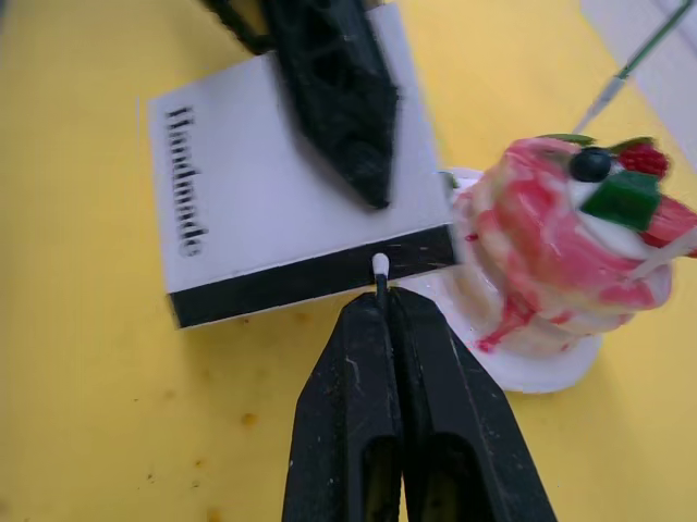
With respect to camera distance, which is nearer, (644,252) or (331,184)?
(331,184)

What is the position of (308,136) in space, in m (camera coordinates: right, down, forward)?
(-0.012, -0.034, 0.121)

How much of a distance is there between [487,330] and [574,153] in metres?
0.080

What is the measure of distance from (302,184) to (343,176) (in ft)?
0.050

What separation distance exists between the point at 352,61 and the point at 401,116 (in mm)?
20

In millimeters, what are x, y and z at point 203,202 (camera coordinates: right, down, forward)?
(-46, -16, 131)

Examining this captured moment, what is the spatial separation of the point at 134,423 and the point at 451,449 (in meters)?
0.124

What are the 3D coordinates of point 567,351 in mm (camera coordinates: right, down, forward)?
(102, 45, 201)

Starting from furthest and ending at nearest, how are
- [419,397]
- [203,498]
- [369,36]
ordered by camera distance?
[203,498], [369,36], [419,397]

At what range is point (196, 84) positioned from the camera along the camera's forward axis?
0.462 ft

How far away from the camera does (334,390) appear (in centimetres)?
6.7

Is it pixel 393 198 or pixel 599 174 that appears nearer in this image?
pixel 393 198

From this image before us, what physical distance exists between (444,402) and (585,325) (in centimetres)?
13.2

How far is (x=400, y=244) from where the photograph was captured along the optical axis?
11.8cm

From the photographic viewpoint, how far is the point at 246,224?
0.415ft

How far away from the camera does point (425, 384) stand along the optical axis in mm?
65

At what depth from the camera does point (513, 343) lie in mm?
188

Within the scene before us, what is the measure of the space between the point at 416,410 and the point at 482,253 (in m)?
0.128

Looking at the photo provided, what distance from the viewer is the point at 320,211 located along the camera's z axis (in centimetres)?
12.3

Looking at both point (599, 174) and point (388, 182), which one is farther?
point (599, 174)

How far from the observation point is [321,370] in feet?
0.234

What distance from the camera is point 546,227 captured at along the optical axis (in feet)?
0.520

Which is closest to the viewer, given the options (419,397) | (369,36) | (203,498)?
(419,397)
